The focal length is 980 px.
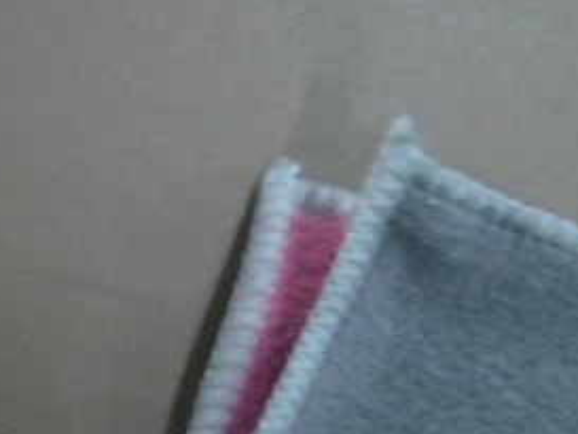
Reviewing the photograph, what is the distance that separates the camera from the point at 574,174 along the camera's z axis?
0.198 metres

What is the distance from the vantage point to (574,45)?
20.2 centimetres

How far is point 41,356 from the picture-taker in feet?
0.528

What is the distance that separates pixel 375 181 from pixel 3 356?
0.239 ft

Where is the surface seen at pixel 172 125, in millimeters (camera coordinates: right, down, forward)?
(-20, -16, 173)

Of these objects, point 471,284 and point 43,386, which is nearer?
point 43,386

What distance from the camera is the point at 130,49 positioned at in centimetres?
17.2

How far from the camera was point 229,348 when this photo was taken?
16.9 cm

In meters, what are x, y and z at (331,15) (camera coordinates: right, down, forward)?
(0.008, -0.037, 0.185)

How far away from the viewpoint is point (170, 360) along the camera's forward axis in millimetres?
168

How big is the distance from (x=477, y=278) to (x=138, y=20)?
0.250ft

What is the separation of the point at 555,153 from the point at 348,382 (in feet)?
0.201

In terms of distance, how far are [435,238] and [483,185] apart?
0.046 feet

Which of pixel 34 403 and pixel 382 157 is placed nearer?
pixel 34 403

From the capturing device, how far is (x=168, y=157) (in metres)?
0.172

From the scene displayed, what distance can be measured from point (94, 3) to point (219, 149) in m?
0.034

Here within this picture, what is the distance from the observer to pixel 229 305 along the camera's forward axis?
0.172m

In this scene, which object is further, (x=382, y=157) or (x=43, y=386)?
(x=382, y=157)

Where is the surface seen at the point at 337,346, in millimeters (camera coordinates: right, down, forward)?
(8, 23, 175)

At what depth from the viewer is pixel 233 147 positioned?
0.578ft

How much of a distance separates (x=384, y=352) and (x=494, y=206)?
0.034 m
